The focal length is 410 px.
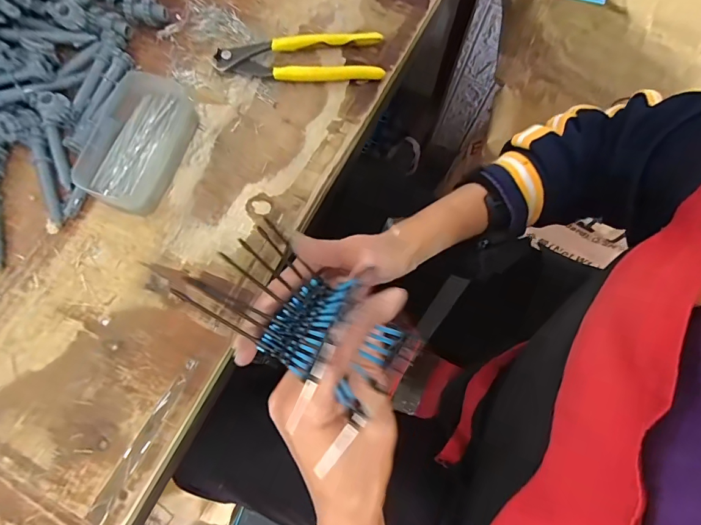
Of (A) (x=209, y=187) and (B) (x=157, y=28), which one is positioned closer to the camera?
(A) (x=209, y=187)

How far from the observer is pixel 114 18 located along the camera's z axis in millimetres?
408

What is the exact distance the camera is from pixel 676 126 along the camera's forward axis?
1.004ft

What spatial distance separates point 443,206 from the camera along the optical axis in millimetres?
355

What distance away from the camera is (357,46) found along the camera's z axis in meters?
0.415

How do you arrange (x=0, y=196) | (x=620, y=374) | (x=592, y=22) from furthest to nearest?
(x=592, y=22) → (x=0, y=196) → (x=620, y=374)

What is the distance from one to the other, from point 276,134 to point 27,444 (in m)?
0.329

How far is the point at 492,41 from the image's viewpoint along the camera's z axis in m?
0.863

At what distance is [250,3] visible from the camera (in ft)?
1.438

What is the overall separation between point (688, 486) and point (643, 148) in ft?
0.825

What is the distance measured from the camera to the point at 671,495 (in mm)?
177

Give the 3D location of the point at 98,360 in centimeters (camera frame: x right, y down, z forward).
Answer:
(-20.6, 8.0, 33.6)

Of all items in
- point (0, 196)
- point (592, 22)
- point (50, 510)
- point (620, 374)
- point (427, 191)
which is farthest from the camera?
point (427, 191)

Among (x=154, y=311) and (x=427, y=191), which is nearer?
(x=154, y=311)

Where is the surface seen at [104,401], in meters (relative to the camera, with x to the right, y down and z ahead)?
(-0.195, 0.111, 0.326)

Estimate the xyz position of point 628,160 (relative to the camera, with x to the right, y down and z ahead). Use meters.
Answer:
(0.222, -0.082, 0.328)

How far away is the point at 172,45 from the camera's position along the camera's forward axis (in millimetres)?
422

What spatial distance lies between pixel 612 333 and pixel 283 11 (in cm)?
42.6

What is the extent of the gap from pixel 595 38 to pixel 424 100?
0.648m

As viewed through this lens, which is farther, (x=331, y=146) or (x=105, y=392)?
(x=331, y=146)

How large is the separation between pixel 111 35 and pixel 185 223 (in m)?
0.207

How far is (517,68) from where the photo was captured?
2.167 feet

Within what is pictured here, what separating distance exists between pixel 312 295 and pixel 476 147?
2.194 feet
